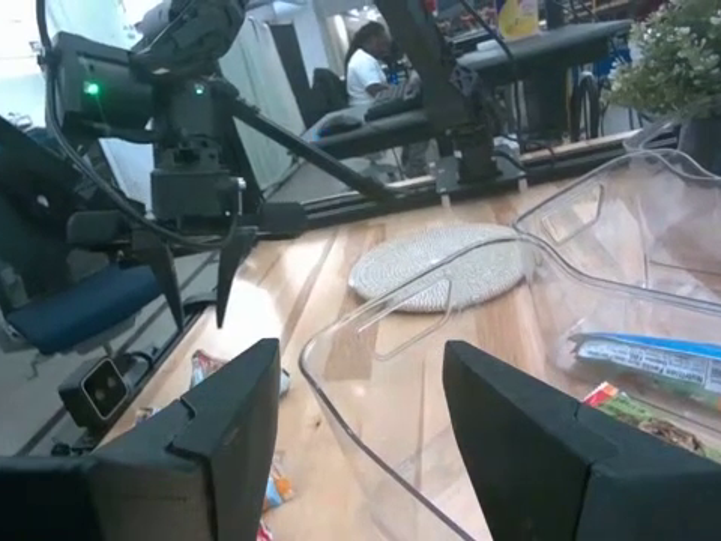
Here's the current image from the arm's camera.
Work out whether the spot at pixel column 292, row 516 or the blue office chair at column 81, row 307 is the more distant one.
blue office chair at column 81, row 307
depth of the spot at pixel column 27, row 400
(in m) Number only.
2.192
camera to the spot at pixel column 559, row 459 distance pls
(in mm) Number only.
67
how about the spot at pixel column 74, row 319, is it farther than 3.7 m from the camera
No
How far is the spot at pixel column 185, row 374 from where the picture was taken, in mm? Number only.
471
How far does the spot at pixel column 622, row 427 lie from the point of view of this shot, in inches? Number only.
2.8
